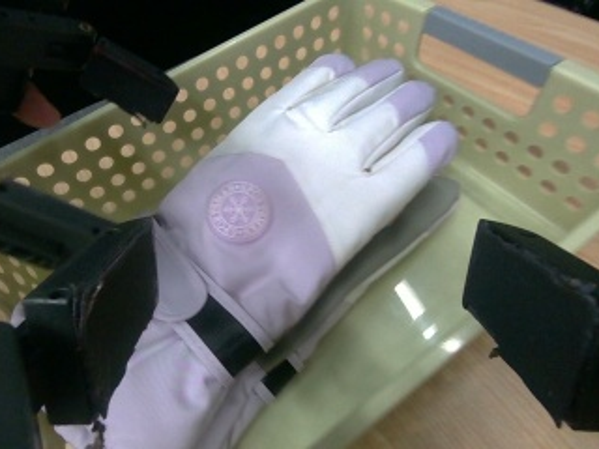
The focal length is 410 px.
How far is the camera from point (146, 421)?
147mm

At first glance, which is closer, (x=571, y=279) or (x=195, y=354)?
(x=571, y=279)

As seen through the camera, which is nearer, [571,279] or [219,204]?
[571,279]

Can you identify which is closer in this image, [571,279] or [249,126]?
[571,279]

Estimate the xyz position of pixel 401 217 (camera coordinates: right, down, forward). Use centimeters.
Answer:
(5.5, -0.4, 22.5)

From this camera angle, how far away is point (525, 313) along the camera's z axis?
81 millimetres

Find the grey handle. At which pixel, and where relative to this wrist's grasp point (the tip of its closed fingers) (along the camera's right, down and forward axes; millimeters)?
(489, 45), offset (98, -100, 107)

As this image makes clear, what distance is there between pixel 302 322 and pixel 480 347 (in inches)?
3.61

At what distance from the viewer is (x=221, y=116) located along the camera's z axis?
275mm

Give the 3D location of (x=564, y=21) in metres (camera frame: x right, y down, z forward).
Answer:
(0.218, -0.168, 0.351)

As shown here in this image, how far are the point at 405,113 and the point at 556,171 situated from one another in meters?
0.087

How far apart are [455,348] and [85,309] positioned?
0.379 ft

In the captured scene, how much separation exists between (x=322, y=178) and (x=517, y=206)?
0.440 ft

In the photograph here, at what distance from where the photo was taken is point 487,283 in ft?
0.303

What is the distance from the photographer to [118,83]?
183mm

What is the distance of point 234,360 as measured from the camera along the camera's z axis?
16.0 centimetres

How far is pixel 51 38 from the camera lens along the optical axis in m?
0.158

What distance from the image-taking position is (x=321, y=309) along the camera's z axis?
199 millimetres
